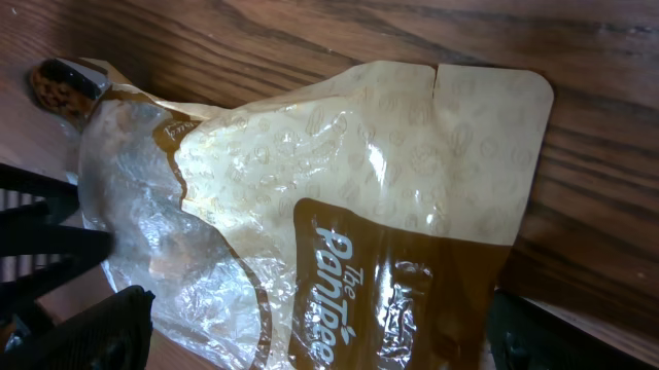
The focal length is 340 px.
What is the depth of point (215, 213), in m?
0.127
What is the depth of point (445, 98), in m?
0.094
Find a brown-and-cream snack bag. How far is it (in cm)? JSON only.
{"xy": [357, 178], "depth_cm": 9.7}
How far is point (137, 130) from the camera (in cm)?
13.9
